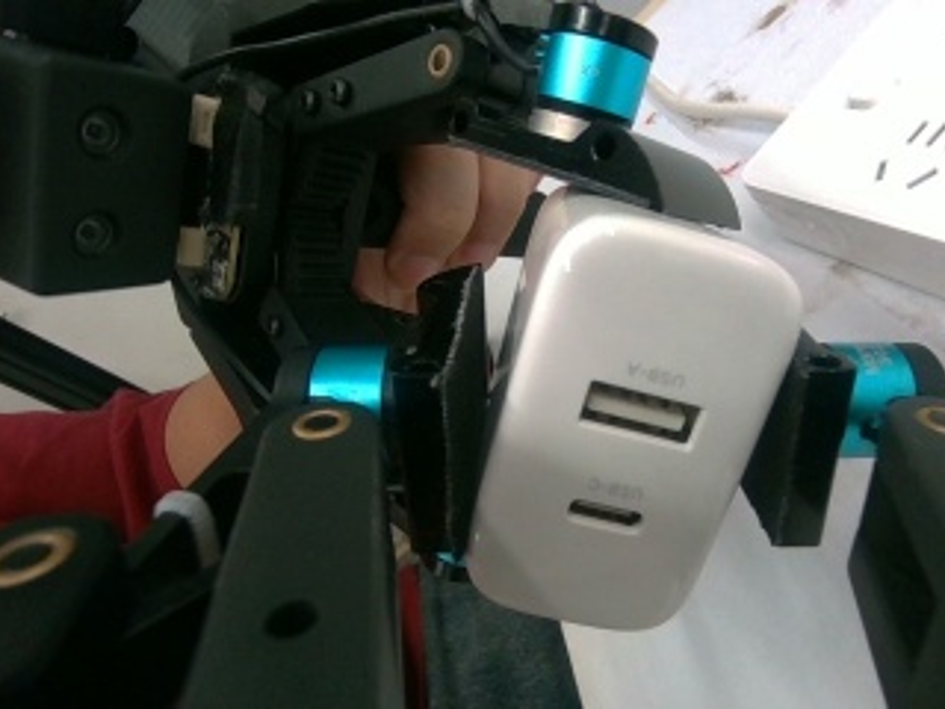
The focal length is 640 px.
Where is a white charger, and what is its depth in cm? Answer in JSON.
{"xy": [654, 329], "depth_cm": 7.9}
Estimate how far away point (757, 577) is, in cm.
17.3
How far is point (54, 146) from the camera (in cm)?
12.0
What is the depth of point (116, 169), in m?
0.13
